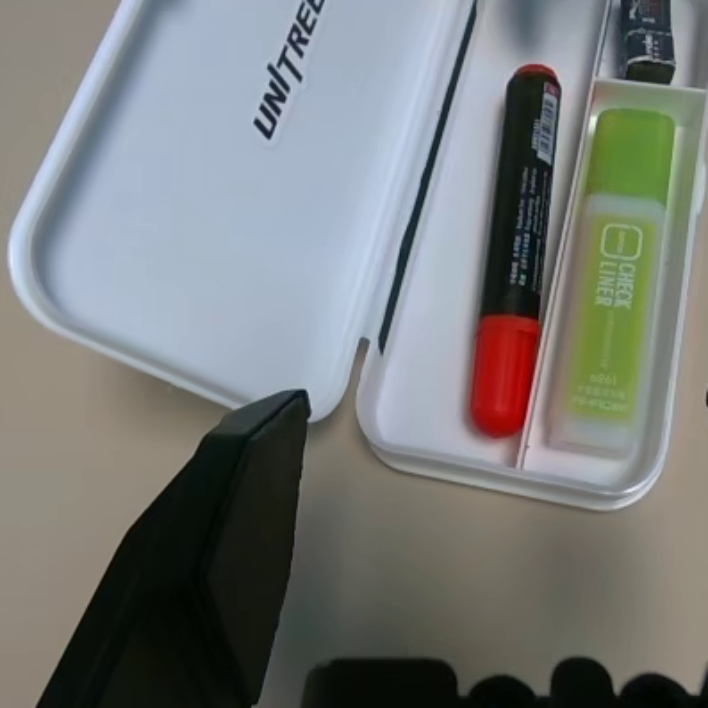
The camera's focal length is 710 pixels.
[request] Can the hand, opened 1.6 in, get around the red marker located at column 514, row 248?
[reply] yes
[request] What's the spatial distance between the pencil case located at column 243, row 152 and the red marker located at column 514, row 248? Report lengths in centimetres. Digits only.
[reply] 7.9
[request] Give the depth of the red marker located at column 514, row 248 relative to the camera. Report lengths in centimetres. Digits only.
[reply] 20.8
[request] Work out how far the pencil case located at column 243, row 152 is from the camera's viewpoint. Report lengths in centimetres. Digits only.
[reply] 18.4
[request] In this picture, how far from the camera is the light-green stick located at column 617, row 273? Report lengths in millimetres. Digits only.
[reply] 206
